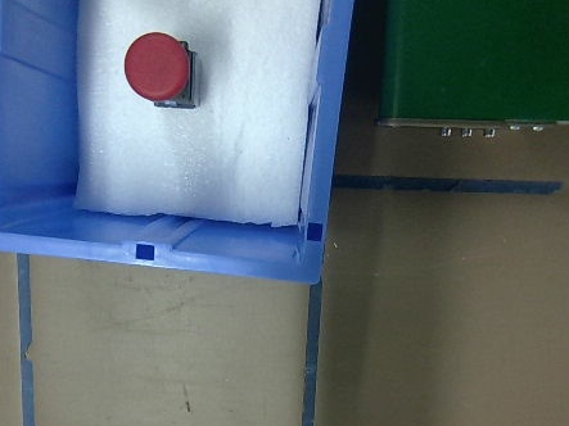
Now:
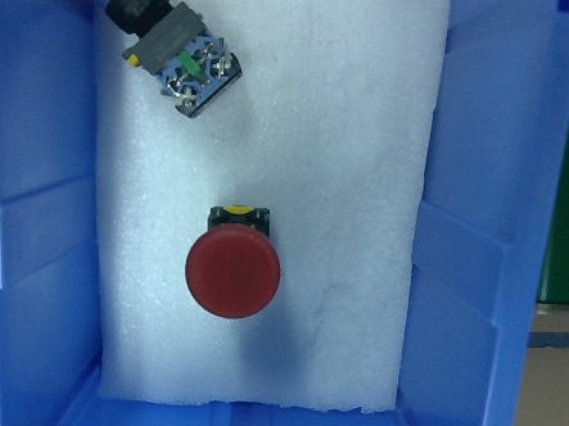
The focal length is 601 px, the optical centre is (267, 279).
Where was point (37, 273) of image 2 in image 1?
[27, 68]
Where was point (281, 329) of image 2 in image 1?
[211, 156]
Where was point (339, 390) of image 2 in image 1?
[255, 207]
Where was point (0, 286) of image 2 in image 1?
out of view
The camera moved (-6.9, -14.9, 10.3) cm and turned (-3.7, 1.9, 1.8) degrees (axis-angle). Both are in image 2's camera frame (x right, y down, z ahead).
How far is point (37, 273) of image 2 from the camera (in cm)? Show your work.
Match in image 1: (27, 68)
Lens distortion: small
Without the rotation = (27, 68) rotated by (3.7, -1.9, -1.8) degrees = (-10, 28)
Shift in y = 28 - 273 = -245 px
Pixels from centre = 28 - 279 = -251 px
Depth = (focal length * move down - pixels from centre * move ahead) / shift = (601 * (-14.9) - (-251) * 10.3) / (-245) = (-8954.9 - (-2585.3)) / (-245) = -6369.6 / (-245) = 26.0 cm
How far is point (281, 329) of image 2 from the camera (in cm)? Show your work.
Match in image 1: (211, 156)
Lens distortion: small
Without the rotation = (211, 156) rotated by (3.7, -1.9, -1.8) degrees = (185, 117)
Shift in y = 117 - 329 = -212 px
Pixels from centre = 117 - 279 = -162 px
Depth = (focal length * move down - pixels from centre * move ahead) / shift = (601 * (-14.9) - (-162) * 10.3) / (-212) = (-8954.9 - (-1668.6)) / (-212) = -7286.3 / (-212) = 34.4 cm
